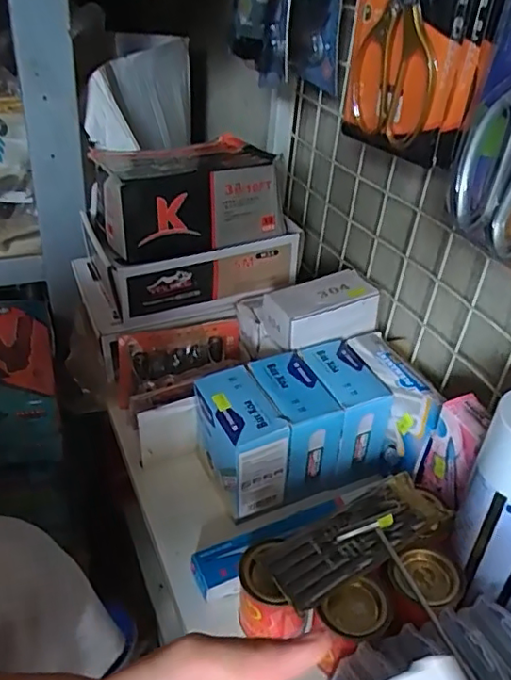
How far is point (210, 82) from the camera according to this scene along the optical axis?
3.610 feet

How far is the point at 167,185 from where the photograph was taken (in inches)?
24.31

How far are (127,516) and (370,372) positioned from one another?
0.523 meters

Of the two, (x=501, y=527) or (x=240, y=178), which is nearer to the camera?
(x=501, y=527)

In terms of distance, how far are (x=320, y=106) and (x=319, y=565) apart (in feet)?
1.759

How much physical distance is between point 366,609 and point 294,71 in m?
0.614

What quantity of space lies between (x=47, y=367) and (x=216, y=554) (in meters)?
0.328

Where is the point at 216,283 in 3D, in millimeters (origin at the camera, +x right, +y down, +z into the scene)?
(-45, -65, 669)

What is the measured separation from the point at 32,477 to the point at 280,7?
56.5 cm

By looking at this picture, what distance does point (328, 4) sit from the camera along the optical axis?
0.608 m

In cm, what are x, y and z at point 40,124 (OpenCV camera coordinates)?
(-28.5, -28.5, 77.3)

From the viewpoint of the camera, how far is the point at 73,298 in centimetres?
83.6

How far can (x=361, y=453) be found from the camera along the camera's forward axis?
567 millimetres

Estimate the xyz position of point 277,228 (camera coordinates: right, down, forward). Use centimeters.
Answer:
(2.6, -13.2, 69.4)

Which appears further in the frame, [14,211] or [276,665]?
[14,211]

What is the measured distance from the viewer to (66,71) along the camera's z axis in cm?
70.0

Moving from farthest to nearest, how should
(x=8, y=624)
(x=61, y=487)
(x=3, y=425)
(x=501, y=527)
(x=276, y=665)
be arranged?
(x=61, y=487) > (x=3, y=425) > (x=501, y=527) > (x=8, y=624) > (x=276, y=665)

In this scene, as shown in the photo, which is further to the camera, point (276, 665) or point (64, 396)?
point (64, 396)

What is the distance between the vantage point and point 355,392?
0.542 metres

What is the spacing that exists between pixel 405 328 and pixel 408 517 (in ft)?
0.810

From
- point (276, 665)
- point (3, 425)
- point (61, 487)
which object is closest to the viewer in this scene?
point (276, 665)

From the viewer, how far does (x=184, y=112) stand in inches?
40.38

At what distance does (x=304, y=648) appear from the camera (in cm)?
23.2
